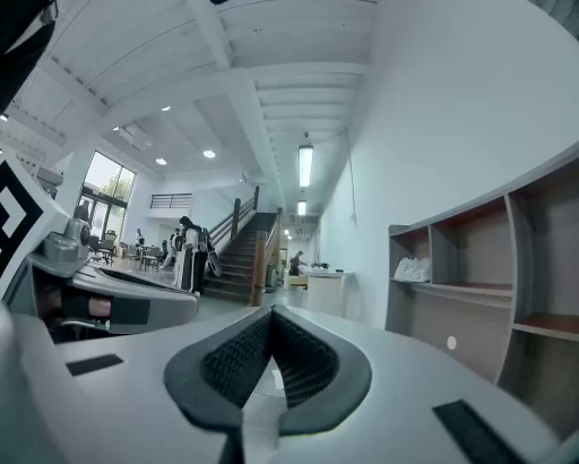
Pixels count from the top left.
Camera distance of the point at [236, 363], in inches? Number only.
3
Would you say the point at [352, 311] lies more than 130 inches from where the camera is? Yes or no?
No
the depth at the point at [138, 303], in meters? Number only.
0.09
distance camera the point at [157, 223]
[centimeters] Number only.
483
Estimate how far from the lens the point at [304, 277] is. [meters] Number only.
2.17
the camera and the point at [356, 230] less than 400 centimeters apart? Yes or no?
Yes
